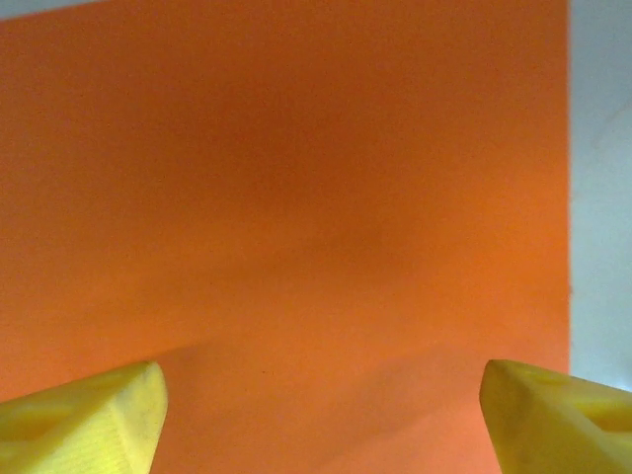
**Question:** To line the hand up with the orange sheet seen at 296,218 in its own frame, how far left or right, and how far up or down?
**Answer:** 0.007 metres to the left and 0.028 metres up

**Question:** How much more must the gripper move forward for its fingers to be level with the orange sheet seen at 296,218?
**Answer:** 0.033 metres

